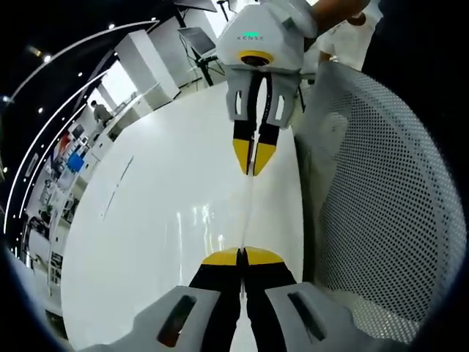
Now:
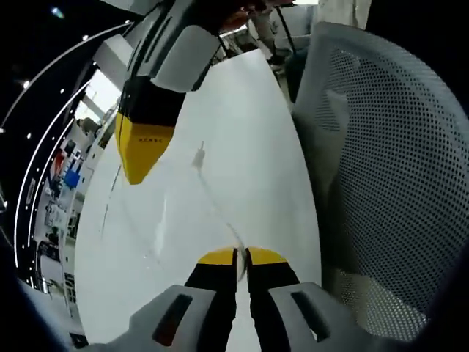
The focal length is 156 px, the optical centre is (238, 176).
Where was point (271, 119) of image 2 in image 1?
hidden
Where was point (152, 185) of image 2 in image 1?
[159, 184]
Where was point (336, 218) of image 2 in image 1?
[322, 231]
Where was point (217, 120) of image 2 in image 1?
[227, 135]
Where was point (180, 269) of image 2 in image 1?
[176, 262]
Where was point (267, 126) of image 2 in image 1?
hidden
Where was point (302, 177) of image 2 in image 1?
[295, 193]
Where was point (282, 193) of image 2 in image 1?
[277, 205]
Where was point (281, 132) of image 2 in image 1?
[283, 153]
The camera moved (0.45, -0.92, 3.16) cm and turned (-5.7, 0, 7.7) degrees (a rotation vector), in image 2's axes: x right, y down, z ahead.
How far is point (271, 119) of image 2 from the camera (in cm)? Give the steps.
Same point in image 1: hidden, so can't triangulate
Estimated depth ≈ 25.4 cm
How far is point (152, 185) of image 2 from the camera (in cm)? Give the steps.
Same point in image 1: (159, 184)
Lens distortion: too large to triangulate
Estimated depth ≈ 30.5 cm
